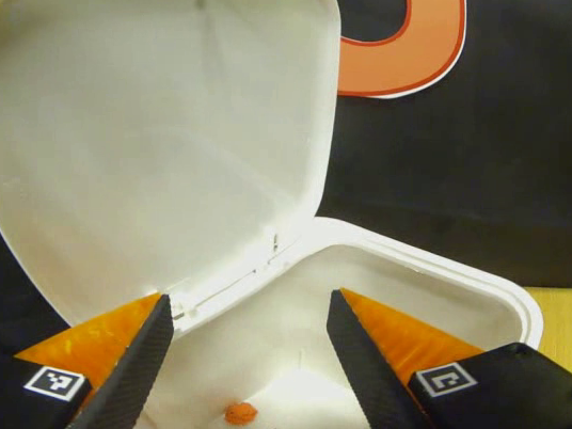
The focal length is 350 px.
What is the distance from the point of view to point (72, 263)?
4.88 inches

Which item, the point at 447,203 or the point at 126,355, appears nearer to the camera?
the point at 126,355

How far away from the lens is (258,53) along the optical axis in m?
0.149

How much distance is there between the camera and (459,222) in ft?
1.331

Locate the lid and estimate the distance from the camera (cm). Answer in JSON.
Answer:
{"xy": [141, 118], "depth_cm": 12.1}

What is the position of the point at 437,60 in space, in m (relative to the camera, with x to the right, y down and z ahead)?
(0.168, -0.179, 0.307)

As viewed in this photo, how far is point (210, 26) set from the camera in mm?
121

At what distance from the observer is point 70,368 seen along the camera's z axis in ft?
0.258

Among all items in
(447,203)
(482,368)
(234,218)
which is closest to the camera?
(482,368)

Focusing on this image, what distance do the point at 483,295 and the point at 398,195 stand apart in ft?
0.816

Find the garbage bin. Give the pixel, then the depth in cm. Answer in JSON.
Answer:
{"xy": [430, 267], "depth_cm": 20.5}

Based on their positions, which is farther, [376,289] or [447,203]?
[447,203]

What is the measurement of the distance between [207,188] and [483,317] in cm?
19.1

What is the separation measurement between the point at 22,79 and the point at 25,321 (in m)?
0.725

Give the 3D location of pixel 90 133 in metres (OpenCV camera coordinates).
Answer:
(-0.072, -0.031, 0.107)

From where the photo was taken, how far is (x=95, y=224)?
126mm

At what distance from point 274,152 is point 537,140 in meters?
0.322

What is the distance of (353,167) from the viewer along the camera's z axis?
413mm

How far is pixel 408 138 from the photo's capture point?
36.8cm
